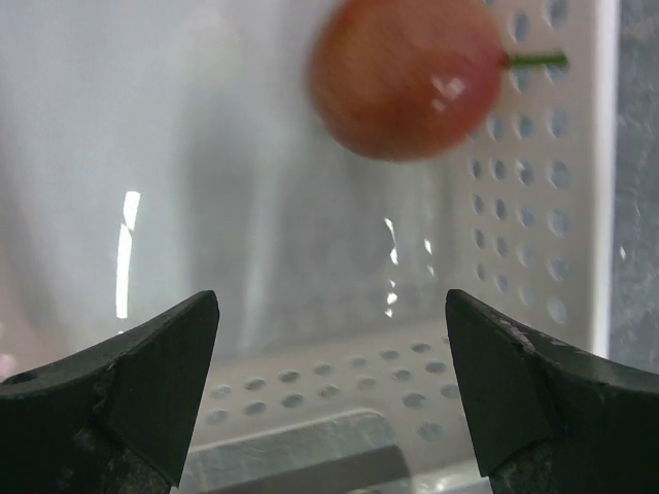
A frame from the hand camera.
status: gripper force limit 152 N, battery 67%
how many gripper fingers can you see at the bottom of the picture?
two

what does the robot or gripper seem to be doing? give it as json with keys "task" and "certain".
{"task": "picking up or placing a round item in a basket", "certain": false}

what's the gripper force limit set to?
152 N

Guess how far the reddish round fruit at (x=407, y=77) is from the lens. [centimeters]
11.6 centimetres

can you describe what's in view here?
a white plastic basket with holes in its sides fills most of the view, with a round reddish item with a green stem near the top. two dark gripper fingers reach in from the bottom corners. a bit of grey surface shows outside the basket on the right.

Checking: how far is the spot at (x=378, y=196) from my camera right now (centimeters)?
18.1 centimetres

